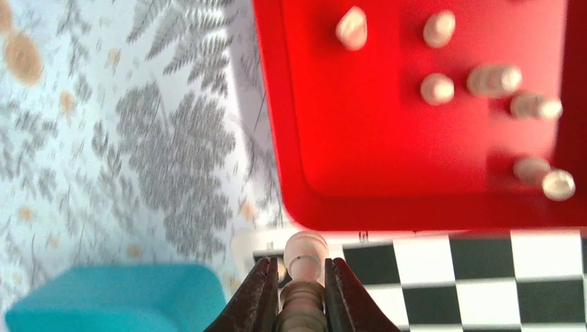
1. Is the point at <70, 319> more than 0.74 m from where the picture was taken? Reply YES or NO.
NO
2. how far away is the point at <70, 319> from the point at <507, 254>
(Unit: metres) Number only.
0.40
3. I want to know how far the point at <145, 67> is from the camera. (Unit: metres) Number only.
0.23
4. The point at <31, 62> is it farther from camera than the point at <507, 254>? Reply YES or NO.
YES
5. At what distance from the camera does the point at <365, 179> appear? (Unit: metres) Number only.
0.21
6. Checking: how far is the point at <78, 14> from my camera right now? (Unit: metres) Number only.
0.23
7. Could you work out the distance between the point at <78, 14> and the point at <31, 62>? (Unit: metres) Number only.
0.07
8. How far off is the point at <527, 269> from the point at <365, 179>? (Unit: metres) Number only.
0.12
